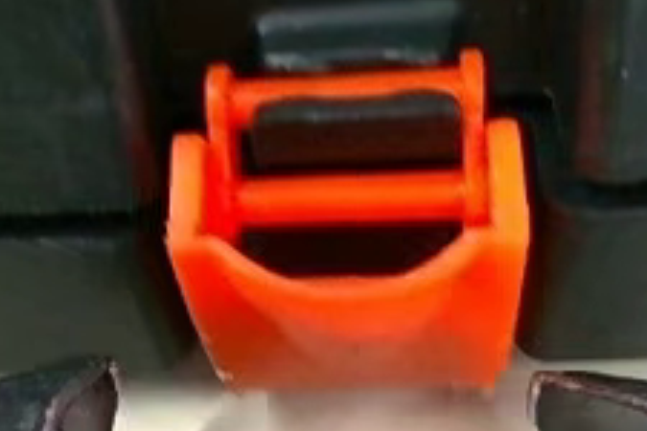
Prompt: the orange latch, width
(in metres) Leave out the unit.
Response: 0.026

